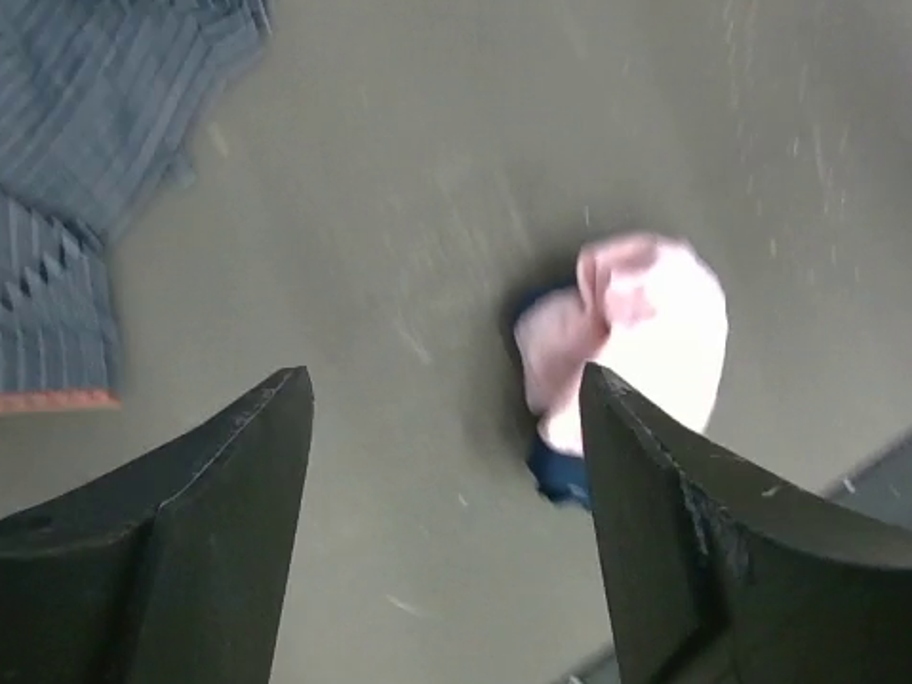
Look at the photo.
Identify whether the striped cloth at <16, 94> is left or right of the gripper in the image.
left
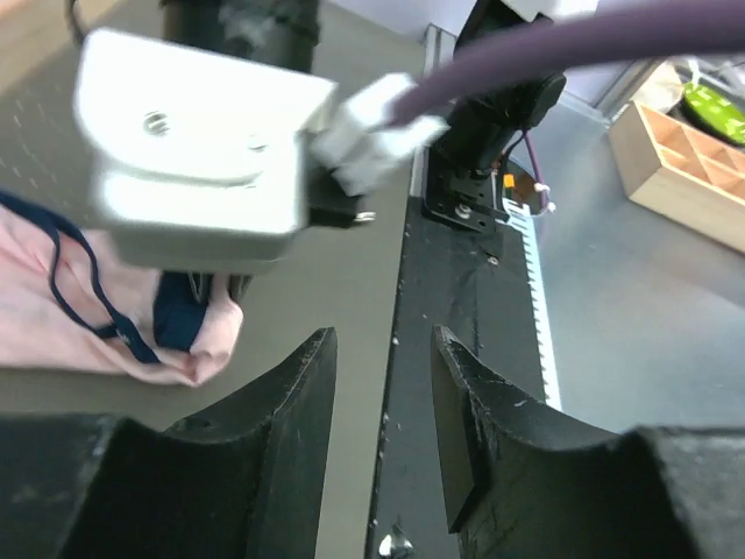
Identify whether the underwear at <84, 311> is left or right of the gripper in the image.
left
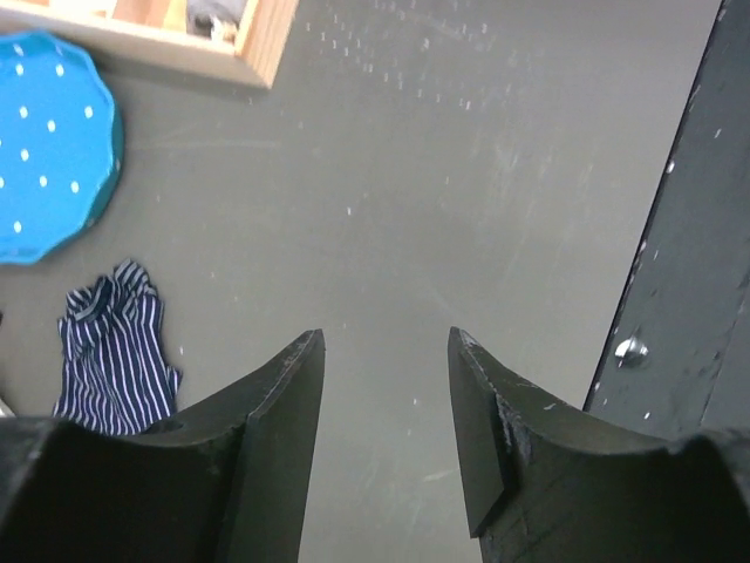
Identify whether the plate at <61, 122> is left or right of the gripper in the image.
left
